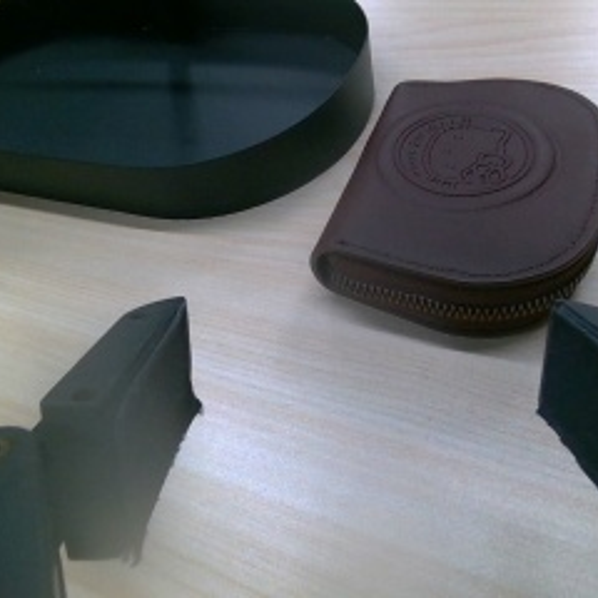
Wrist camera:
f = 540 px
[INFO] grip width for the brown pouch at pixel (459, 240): 8.4 centimetres
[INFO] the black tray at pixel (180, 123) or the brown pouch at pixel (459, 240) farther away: the black tray
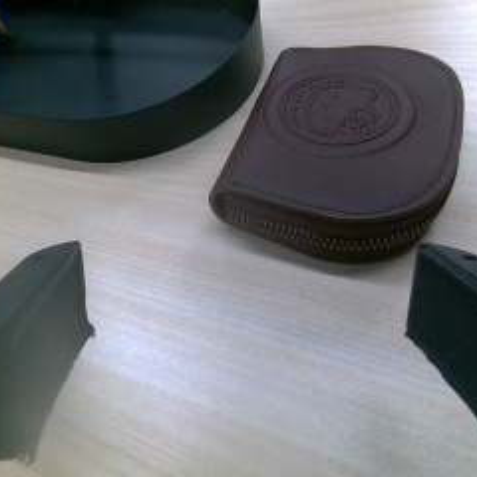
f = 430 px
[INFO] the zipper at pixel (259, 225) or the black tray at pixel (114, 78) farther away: the black tray
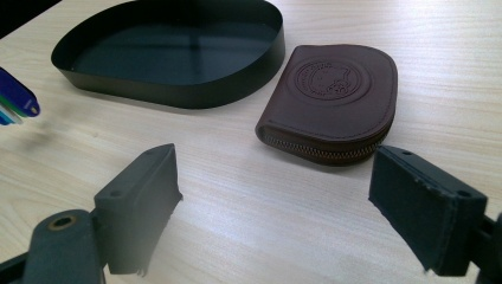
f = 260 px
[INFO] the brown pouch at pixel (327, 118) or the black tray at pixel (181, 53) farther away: the black tray
